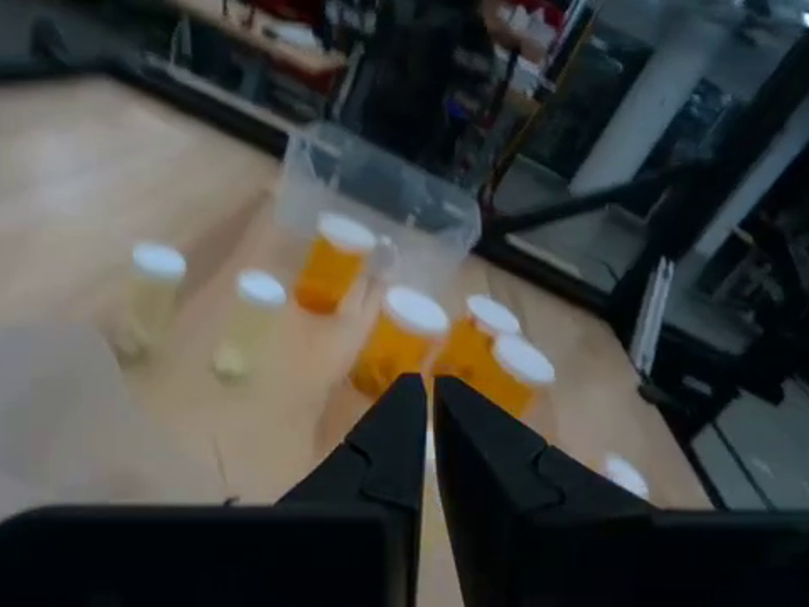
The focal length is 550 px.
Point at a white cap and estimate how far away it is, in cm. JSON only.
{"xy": [415, 311], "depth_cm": 35.3}
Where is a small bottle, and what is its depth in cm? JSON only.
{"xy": [262, 292], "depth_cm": 29.8}
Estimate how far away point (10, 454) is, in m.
0.226
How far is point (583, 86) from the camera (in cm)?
388.3
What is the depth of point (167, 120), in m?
0.635
